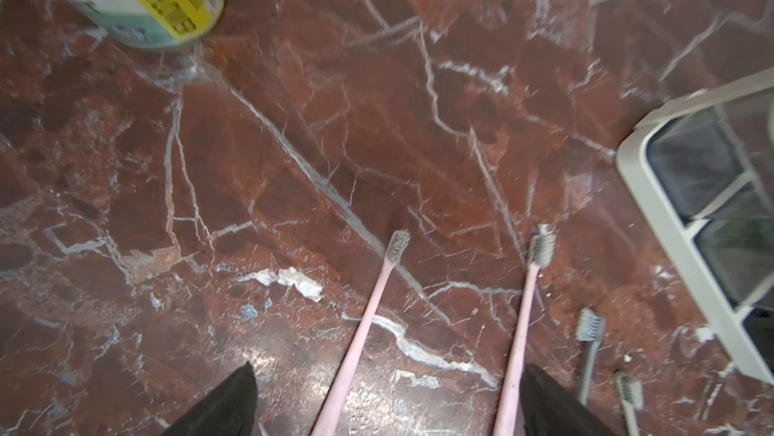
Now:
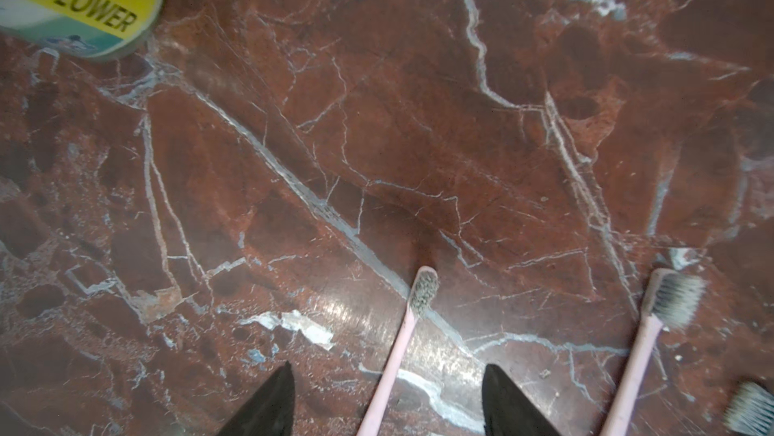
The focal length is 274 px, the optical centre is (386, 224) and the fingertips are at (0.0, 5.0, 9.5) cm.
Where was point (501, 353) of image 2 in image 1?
[447, 297]
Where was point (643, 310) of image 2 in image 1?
[528, 262]
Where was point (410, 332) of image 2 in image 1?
[384, 283]
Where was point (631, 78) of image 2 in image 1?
[512, 125]
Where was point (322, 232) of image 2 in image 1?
[322, 203]
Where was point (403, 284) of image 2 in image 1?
[380, 245]
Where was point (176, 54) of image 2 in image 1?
[218, 60]
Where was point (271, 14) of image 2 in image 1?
[300, 49]
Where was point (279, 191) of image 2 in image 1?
[290, 170]
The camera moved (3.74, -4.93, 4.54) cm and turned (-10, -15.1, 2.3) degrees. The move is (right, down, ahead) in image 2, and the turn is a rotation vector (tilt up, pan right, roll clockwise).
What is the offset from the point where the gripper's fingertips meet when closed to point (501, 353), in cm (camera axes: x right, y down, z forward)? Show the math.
Same point in image 1: (447, 297)
Lens distortion: small
Without the rotation = (447, 297) rotated by (10, 15.1, -2.3) degrees = (529, 248)
Shift in y = 248 - 353 = -105 px
Pixels from centre = 248 - 224 = 24 px
Depth = (focal length · move down - pixels from centre · move ahead) / shift = (274 · (-4.93) - 24 · 4.54) / (-105) = (-1350.82 - 108.96) / (-105) = -1459.78 / (-105) = 13.9 cm
Right of the camera ≈ 5.9 cm
Down from the camera ≈ 6.1 cm
Offset = (right, down, depth) - fingertips = (5.9, 6.1, 13.9) - (0.0, 5.0, 9.5) = (5.9, 1.1, 4.4) cm
Would the fingertips close on that exact spot? no
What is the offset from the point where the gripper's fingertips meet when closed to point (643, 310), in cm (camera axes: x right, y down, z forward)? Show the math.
Same point in image 1: (528, 262)
Lens distortion: small
Without the rotation = (528, 262) rotated by (10, 15.1, -2.3) degrees = (636, 208)
Shift in y = 208 - 310 = -102 px
Pixels from centre = 208 - 224 = -16 px
Depth = (focal length · move down - pixels from centre · move ahead) / shift = (274 · (-4.93) - (-16) · 4.54) / (-102) = (-1350.82 - (-72.64)) / (-102) = -1278.18 / (-102) = 12.5 cm
Right of the camera ≈ 11.8 cm
Down from the camera ≈ 3.7 cm
Offset = (right, down, depth) - fingertips = (11.8, 3.7, 12.5) - (0.0, 5.0, 9.5) = (11.8, -1.3, 3.0) cm
Would the fingertips close on that exact spot? no
